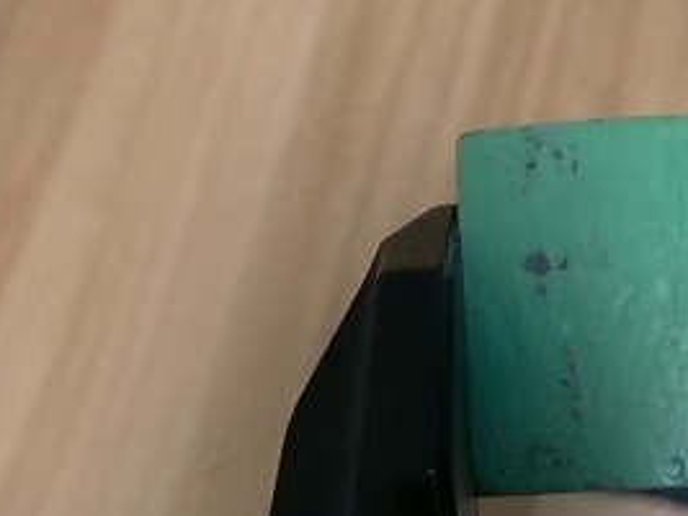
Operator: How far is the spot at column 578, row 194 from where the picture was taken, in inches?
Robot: 4.6 inches
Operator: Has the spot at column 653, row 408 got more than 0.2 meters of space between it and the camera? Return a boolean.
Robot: False
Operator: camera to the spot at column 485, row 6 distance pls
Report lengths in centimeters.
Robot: 25.5 centimeters
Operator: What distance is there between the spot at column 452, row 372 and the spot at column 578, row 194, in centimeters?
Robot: 3.2 centimeters
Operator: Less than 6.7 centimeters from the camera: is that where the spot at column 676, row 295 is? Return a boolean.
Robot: False
